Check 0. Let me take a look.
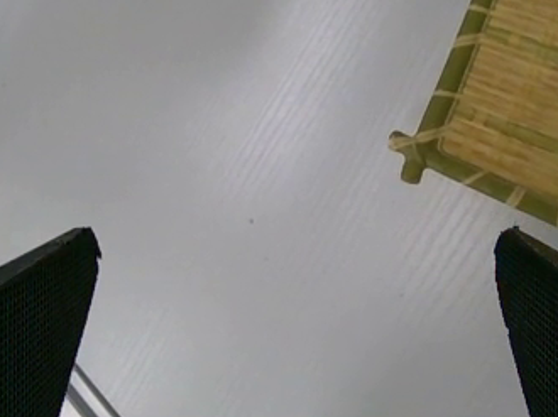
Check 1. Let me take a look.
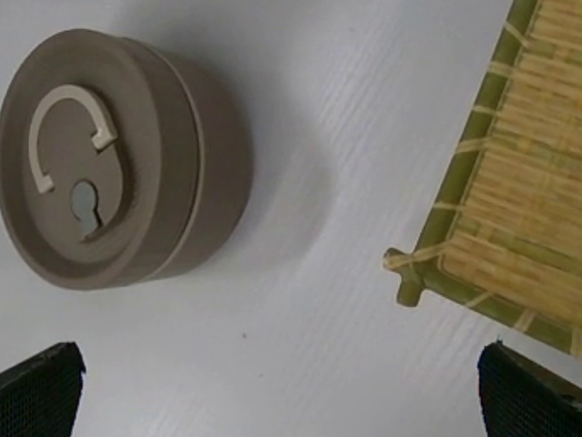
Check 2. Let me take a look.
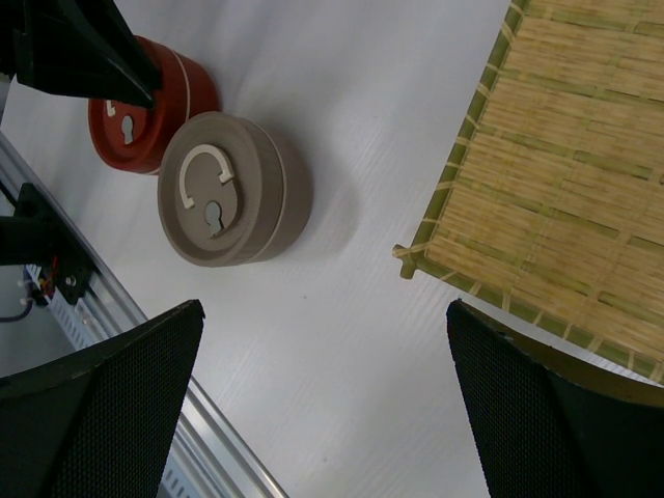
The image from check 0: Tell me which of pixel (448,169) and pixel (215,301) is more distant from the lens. Pixel (215,301)
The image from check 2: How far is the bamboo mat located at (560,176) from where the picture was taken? 23.2 centimetres
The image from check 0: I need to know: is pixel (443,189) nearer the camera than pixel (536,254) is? No
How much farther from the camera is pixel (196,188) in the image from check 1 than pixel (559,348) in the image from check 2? 4.9 centimetres
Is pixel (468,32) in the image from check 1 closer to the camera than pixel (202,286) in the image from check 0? Yes
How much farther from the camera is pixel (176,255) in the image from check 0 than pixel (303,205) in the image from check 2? 6.3 centimetres
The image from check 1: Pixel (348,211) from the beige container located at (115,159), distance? 10.2 centimetres
